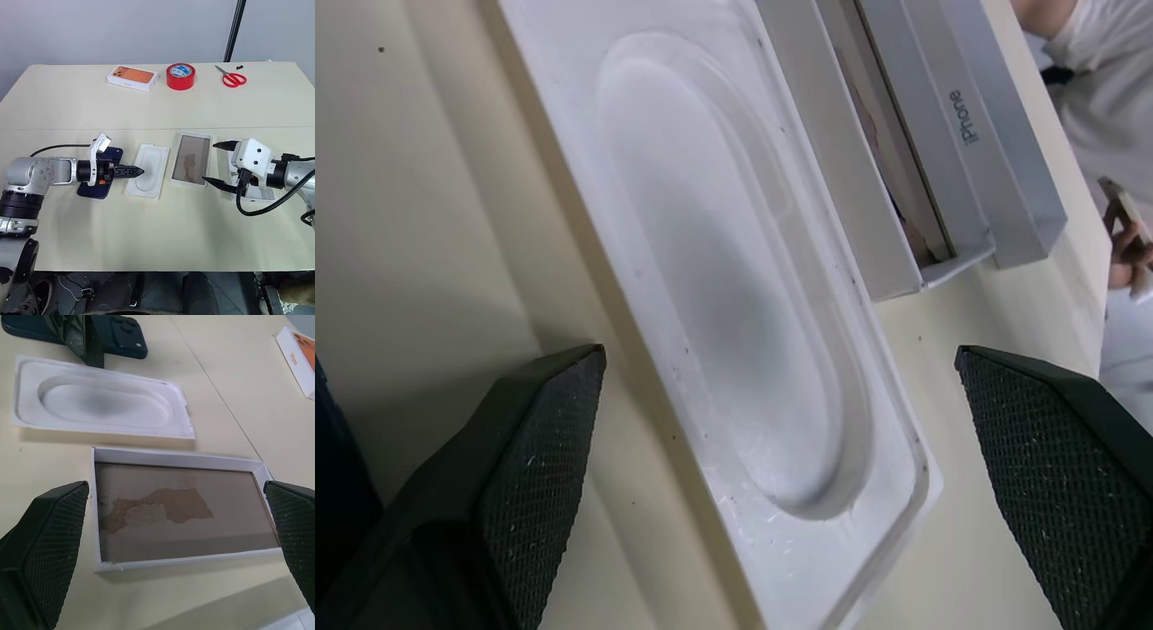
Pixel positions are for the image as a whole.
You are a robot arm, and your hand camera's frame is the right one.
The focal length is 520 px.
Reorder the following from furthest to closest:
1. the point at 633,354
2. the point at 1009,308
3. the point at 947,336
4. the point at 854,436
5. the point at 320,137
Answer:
1. the point at 1009,308
2. the point at 947,336
3. the point at 854,436
4. the point at 633,354
5. the point at 320,137

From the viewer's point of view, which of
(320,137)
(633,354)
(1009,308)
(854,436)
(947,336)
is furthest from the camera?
(1009,308)

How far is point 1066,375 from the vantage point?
0.252ft

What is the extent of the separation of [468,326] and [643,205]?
0.159ft

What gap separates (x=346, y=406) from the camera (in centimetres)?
7.3

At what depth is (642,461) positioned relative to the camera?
0.104 metres

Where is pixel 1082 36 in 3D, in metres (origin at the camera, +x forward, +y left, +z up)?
(0.898, -0.615, 0.501)

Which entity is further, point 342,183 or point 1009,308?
point 1009,308

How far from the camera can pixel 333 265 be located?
0.253 feet

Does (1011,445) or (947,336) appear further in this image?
(947,336)

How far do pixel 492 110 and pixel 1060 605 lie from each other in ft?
0.419

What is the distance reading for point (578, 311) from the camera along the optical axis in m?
0.103

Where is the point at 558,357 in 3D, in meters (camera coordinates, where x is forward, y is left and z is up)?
(0.092, 0.031, -0.007)

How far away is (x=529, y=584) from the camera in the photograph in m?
0.066

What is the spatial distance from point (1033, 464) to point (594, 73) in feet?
0.385

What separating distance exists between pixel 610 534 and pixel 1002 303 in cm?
27.7

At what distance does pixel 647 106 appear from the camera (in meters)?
0.130

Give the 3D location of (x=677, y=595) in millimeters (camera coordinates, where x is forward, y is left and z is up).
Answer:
(103, 11, -56)

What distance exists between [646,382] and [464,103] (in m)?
0.066

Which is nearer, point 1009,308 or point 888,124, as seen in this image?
point 888,124

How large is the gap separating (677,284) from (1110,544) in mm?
91

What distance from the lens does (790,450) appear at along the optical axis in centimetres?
13.4

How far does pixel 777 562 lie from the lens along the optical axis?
113mm
